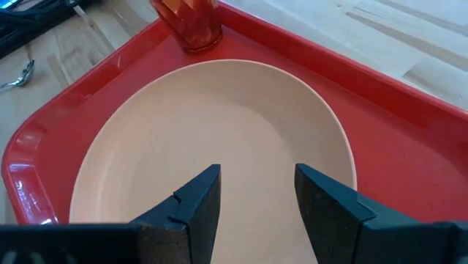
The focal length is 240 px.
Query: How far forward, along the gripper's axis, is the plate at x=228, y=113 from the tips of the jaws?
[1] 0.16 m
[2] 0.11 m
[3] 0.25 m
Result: 1
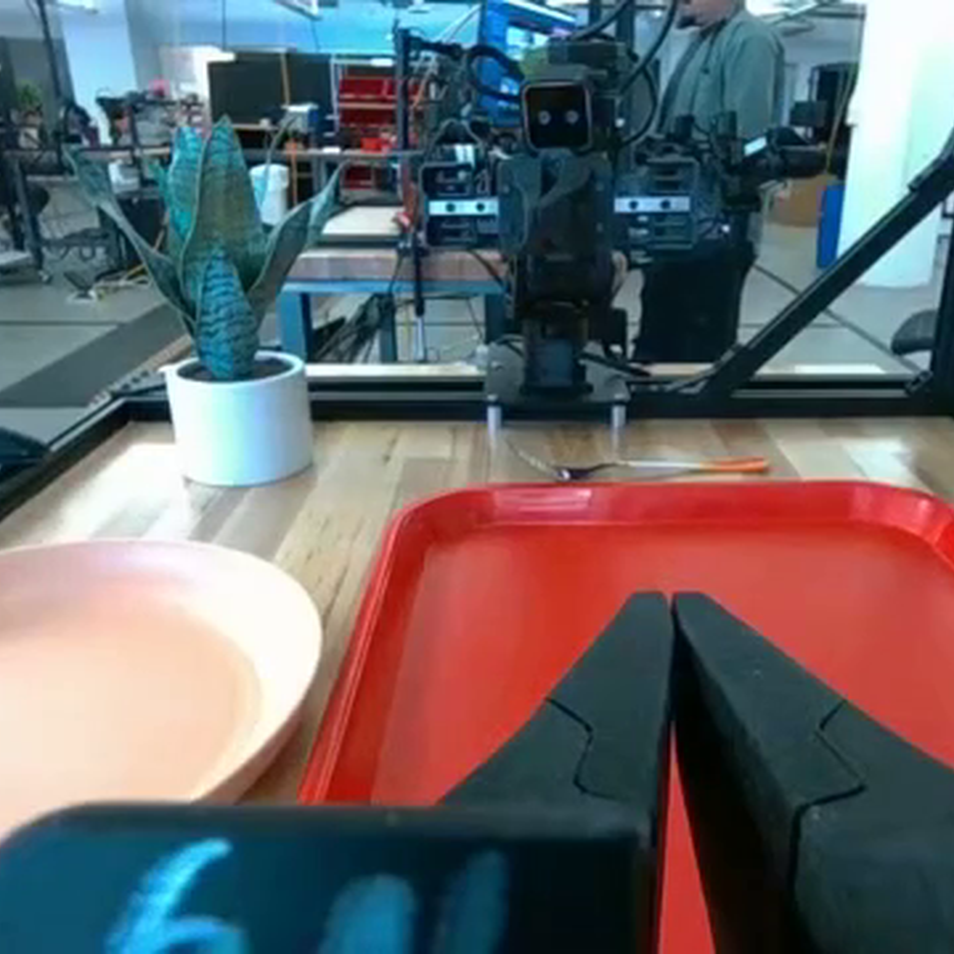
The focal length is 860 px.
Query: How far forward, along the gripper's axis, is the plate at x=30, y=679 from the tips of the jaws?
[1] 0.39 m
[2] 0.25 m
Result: 2
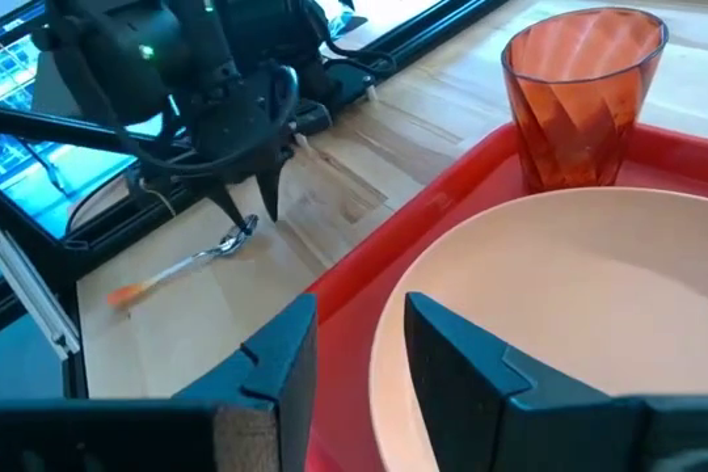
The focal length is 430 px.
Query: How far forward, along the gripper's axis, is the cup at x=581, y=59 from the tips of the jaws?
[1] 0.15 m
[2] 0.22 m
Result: 2
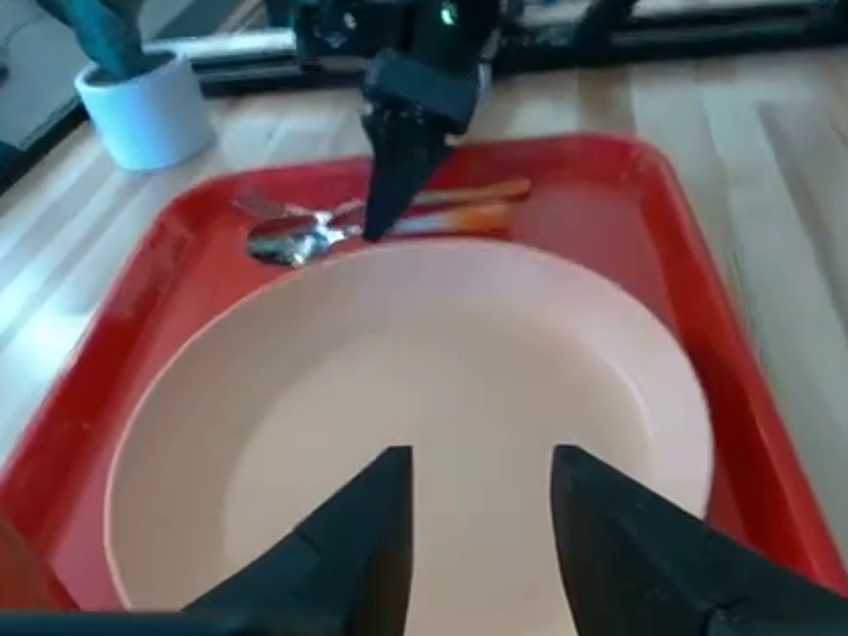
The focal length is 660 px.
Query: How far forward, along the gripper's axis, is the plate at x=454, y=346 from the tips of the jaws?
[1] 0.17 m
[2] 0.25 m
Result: 2
